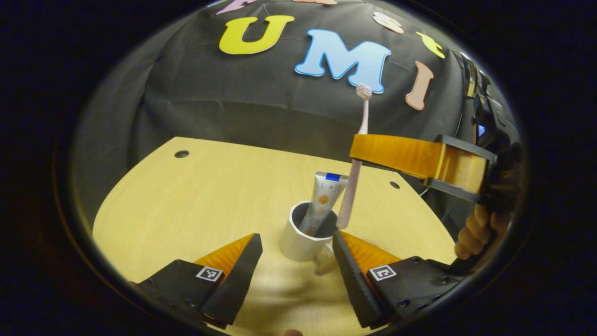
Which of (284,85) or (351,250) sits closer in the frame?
(351,250)

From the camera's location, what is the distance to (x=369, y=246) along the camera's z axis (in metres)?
0.10

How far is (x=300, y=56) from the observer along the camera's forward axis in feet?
1.59

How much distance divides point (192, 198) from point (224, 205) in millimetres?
93

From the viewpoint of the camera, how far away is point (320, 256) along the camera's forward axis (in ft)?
0.85

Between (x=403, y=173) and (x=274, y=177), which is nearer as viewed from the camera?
(x=274, y=177)

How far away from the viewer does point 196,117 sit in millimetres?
586

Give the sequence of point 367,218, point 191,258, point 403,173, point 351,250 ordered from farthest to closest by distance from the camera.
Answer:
point 403,173
point 367,218
point 191,258
point 351,250

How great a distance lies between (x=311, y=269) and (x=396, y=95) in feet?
2.68

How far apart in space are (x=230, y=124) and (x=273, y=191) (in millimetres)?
443

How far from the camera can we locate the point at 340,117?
627 millimetres

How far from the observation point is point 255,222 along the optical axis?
306 millimetres

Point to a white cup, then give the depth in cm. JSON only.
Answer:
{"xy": [298, 243], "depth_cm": 20.5}

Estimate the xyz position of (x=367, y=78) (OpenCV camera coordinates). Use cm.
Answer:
(30.3, -45.1, 50.5)

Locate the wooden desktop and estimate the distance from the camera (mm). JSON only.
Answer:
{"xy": [186, 200], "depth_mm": 293}

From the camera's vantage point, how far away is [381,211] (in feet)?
1.44

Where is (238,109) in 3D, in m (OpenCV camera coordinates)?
(-0.267, -0.300, 0.592)

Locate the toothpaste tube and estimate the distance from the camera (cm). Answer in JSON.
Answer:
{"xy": [322, 198], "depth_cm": 18.8}

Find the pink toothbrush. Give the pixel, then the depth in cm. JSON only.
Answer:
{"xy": [355, 177], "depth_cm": 15.5}

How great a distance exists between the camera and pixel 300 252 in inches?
8.56

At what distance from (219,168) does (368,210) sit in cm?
51.1
